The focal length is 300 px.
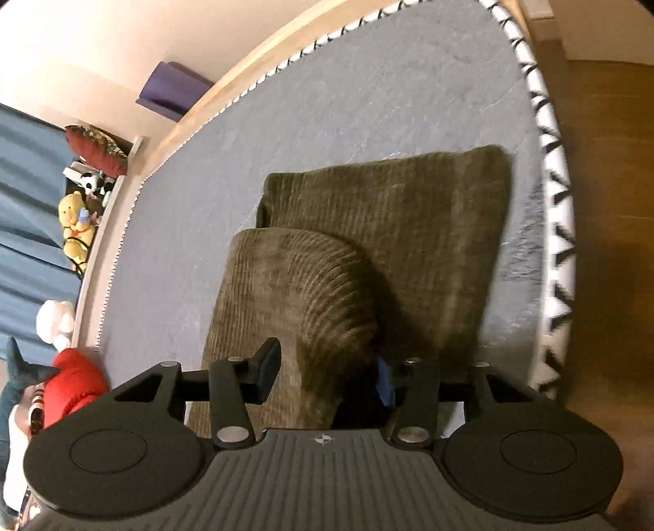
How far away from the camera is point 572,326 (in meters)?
0.109

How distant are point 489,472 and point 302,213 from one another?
23.1cm

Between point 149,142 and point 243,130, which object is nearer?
point 243,130

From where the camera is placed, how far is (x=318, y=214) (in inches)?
9.32

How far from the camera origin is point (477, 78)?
0.174m

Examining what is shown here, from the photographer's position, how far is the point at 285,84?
0.398 meters

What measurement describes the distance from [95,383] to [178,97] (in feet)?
3.549

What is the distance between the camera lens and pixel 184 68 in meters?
0.930

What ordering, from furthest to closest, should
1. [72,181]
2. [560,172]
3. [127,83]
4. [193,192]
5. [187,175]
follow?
1. [72,181]
2. [127,83]
3. [187,175]
4. [193,192]
5. [560,172]

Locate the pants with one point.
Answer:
(294, 294)

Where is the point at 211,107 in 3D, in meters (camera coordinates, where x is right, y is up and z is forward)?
(-0.266, 0.391, 0.600)

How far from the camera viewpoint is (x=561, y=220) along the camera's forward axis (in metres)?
0.122

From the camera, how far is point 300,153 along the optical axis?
307 millimetres

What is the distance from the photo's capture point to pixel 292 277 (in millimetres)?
181

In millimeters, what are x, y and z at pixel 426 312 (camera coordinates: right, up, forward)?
(55, -21, 161)

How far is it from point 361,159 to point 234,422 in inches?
8.84

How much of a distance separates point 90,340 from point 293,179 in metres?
1.423

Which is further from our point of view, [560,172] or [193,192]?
[193,192]
